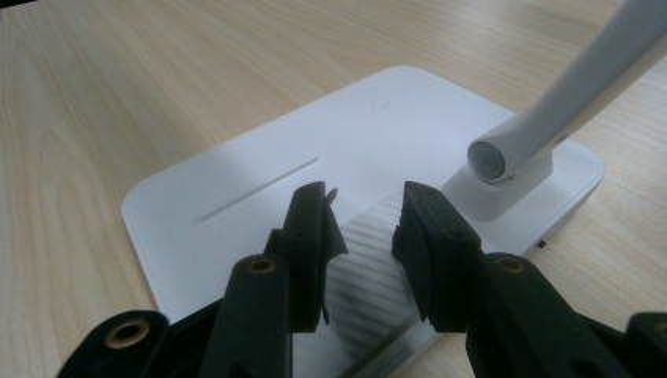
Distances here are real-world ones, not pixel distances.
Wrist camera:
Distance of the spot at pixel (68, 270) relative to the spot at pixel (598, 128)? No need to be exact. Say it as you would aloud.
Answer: Twenty-six centimetres
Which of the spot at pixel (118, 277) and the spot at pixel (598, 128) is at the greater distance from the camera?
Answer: The spot at pixel (598, 128)
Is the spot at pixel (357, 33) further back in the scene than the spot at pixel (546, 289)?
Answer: Yes
